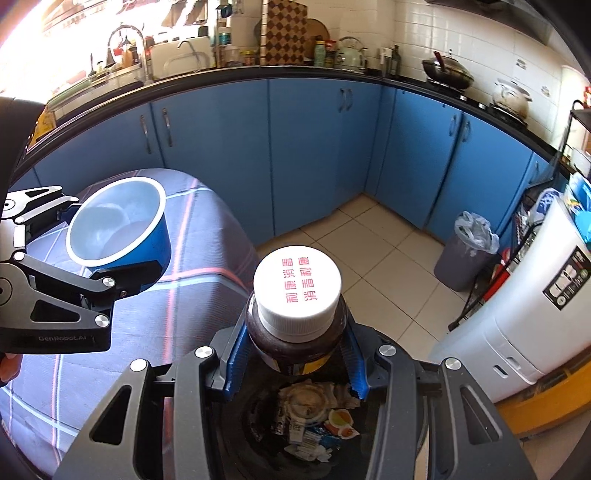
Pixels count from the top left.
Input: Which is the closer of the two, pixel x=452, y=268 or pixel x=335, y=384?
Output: pixel x=335, y=384
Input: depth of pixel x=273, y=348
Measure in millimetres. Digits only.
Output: 82
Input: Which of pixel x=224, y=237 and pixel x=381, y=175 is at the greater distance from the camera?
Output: pixel x=381, y=175
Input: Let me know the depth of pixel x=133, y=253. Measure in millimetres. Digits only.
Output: 108
